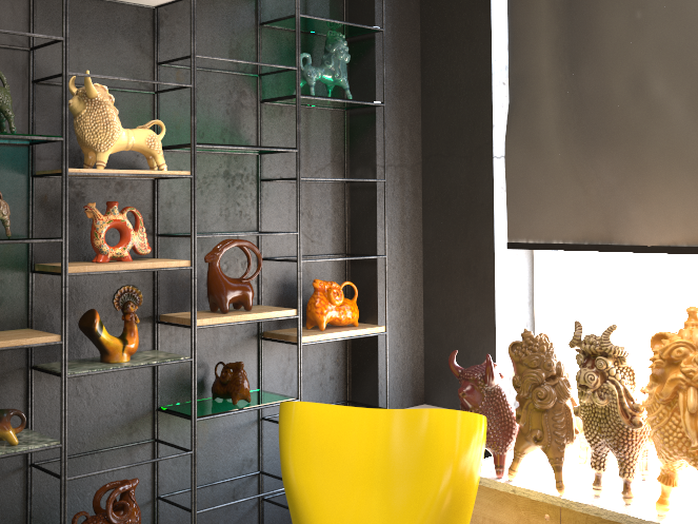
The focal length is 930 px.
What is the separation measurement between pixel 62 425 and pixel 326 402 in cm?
141

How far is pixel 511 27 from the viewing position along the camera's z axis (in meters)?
3.97

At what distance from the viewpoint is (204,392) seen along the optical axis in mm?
3856

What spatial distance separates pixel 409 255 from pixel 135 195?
1.35 meters

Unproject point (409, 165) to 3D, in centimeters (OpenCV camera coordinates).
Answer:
(28, -45, 434)

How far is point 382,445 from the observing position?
9.39 ft

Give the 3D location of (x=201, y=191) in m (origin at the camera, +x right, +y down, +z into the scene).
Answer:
(-0.60, -0.29, 3.80)

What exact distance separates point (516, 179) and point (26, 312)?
2.03 metres

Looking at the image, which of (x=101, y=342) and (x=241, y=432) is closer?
(x=101, y=342)

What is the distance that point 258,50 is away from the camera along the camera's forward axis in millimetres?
3948

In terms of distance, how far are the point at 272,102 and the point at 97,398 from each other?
4.62 ft

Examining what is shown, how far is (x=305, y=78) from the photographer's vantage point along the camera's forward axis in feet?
12.9

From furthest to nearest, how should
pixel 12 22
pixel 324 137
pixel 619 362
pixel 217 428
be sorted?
1. pixel 324 137
2. pixel 217 428
3. pixel 12 22
4. pixel 619 362

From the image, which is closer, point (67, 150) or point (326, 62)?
point (67, 150)

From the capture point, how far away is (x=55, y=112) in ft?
11.1

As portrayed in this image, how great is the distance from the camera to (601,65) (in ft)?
11.8

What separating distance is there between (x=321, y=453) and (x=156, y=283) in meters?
1.15

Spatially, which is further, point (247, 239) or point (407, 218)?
point (407, 218)

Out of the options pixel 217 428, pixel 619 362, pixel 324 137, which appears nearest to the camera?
pixel 619 362

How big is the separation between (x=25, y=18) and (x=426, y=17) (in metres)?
1.86

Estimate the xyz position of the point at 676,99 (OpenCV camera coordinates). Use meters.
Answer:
(1.22, -0.60, 3.39)

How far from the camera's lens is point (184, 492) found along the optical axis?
3814mm

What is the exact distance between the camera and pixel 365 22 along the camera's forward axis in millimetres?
4210
